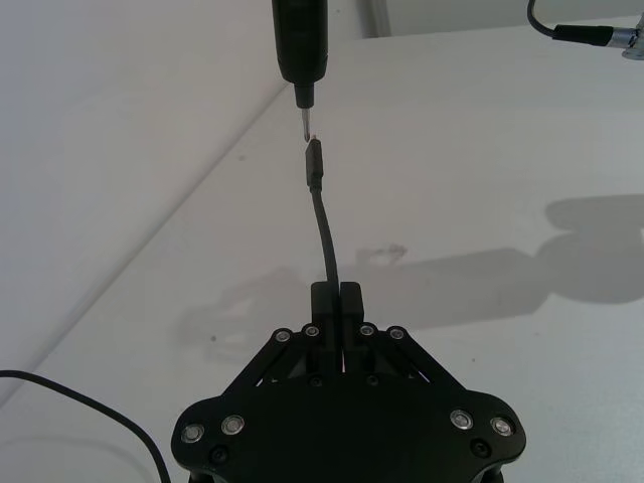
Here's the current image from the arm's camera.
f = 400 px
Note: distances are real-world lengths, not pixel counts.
Length of the straight line joining the spot at (538, 322) and the spot at (311, 212)? No need to be exact. Use a full sentence.

The spot at (538, 322) and the spot at (311, 212) sit about 247 mm from each other.

how far away is the spot at (39, 93) from the camera in this shot
No need to be exact. Use a full sentence.

In camera coordinates, the spot at (39, 93) has a depth of 384 mm.

Depth-wise, which is further back, the spot at (263, 466) or the spot at (453, 328)? Use a full sentence.

Depth comparison of the spot at (263, 466) and the spot at (453, 328): the farther is the spot at (453, 328).

